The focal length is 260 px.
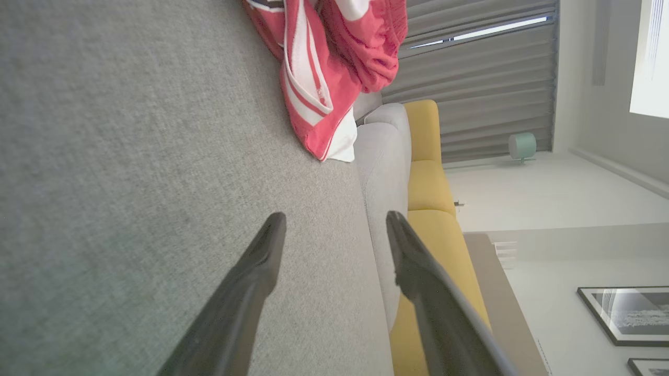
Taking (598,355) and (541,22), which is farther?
(541,22)

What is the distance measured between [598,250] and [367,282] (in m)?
2.281

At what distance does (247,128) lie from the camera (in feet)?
0.499

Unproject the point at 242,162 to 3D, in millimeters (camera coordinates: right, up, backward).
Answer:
(-53, 21, -147)

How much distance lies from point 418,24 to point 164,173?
3.787m

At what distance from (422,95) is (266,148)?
3.671 metres

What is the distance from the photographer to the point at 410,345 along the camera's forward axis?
0.840 meters

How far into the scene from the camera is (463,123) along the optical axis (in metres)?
3.370

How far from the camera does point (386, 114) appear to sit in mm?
1840

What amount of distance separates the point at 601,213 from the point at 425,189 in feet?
4.212

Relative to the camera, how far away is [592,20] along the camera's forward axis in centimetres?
254.2

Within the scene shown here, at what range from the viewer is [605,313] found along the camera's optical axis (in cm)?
134.1

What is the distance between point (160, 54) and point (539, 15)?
405.4 cm

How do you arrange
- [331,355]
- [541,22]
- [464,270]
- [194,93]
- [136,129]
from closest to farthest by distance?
[136,129] < [194,93] < [331,355] < [464,270] < [541,22]

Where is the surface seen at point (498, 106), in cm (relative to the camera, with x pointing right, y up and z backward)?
(207.2, 118.3, -318.6)

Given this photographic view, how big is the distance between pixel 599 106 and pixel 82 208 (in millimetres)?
4054

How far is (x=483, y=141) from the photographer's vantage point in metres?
3.400

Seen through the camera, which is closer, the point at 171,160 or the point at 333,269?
the point at 171,160

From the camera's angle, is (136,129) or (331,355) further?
(331,355)

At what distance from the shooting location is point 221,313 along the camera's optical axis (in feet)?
0.203

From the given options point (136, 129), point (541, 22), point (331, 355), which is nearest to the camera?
point (136, 129)

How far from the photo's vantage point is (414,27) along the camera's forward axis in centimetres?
306.2

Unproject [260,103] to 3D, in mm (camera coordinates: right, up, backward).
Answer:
(-49, 62, -165)
